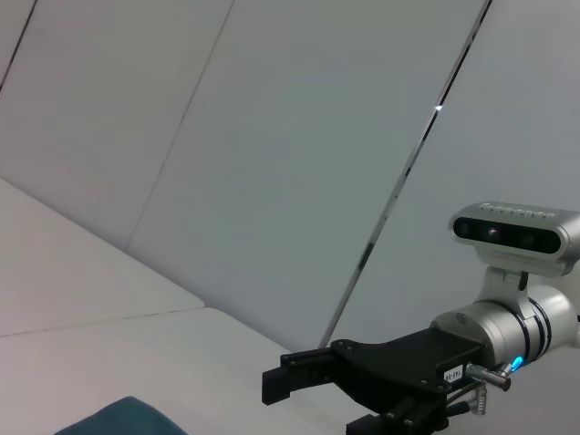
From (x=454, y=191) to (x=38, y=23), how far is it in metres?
0.830

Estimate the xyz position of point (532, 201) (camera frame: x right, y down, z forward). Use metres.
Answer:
(0.332, -0.023, 0.774)

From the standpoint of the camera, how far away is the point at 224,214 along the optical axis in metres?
0.924

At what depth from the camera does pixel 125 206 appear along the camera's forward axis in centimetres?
99.2

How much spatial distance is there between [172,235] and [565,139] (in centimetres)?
62.2

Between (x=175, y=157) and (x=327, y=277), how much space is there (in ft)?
1.118

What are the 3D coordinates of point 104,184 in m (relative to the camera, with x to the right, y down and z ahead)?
(-0.336, -0.060, 1.008)

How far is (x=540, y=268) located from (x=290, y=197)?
0.544 meters

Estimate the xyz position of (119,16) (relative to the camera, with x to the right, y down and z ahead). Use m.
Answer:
(-0.307, -0.361, 1.007)

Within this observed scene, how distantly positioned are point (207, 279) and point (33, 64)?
1.792 feet

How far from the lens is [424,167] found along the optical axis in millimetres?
824

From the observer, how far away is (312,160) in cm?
87.8

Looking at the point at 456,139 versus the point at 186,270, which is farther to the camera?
the point at 186,270

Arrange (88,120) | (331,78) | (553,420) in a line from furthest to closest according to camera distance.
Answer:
(88,120), (331,78), (553,420)

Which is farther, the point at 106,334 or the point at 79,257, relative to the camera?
the point at 79,257

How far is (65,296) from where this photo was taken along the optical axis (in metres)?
0.669

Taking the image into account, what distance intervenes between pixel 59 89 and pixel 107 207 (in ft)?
0.805

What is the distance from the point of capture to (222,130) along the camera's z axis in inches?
36.78

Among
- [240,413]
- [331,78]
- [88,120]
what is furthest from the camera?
[88,120]

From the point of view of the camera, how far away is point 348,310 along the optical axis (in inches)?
33.38

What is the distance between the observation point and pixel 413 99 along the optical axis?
2.734ft

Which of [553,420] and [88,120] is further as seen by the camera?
[88,120]

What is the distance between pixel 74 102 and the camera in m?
1.034
